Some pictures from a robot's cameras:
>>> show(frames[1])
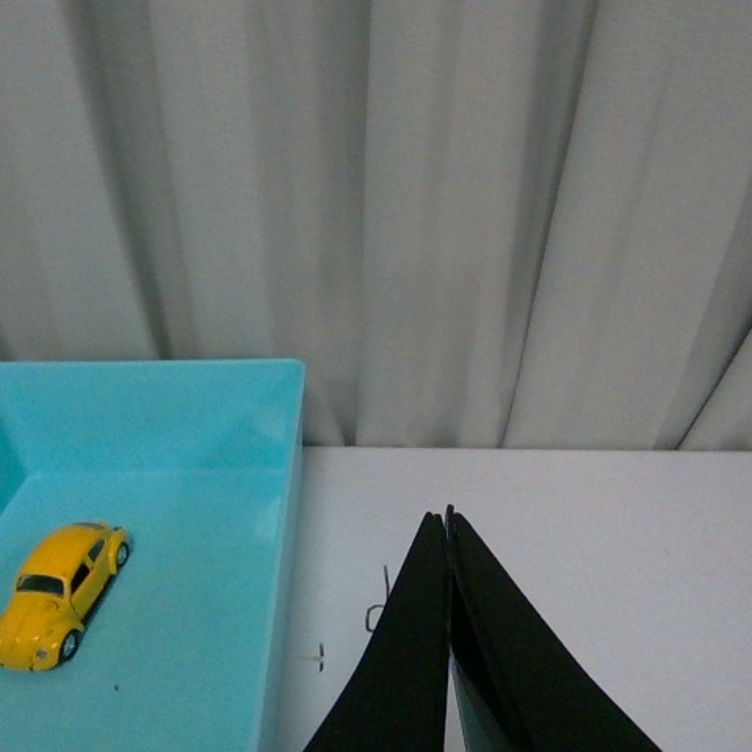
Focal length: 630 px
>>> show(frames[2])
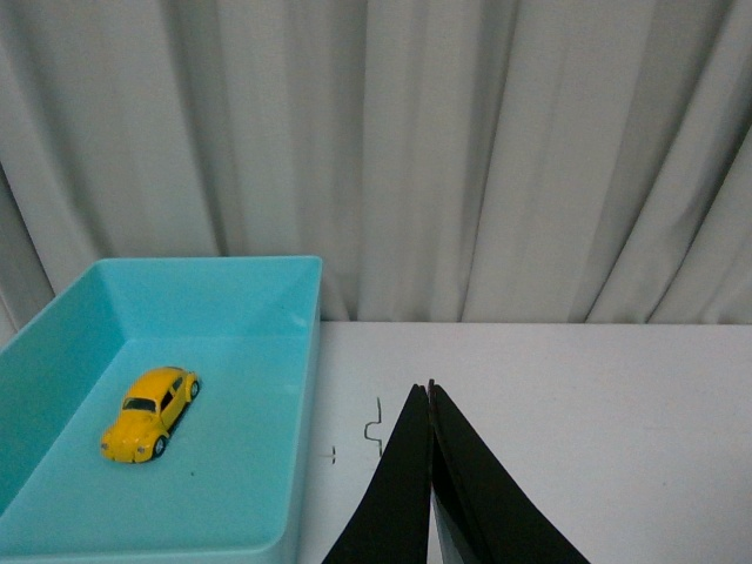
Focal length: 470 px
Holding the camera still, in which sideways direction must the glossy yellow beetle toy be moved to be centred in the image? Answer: right
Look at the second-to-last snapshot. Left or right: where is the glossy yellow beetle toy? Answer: left
